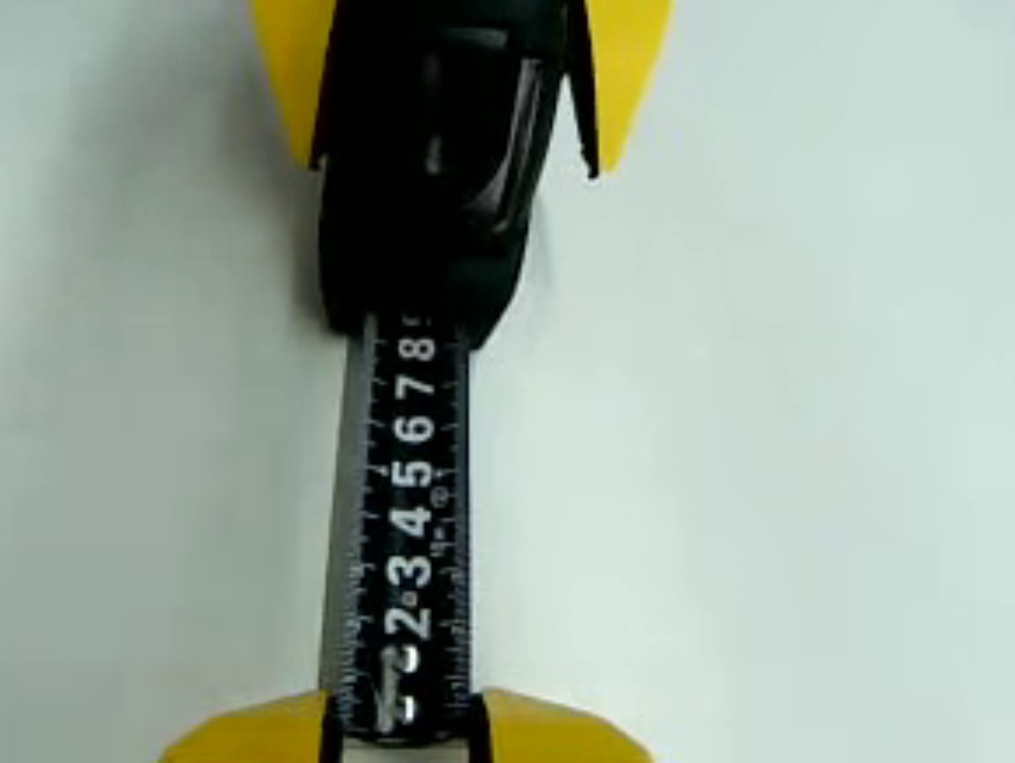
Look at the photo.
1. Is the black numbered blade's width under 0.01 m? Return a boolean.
False
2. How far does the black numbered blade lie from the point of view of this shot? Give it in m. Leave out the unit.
0.127
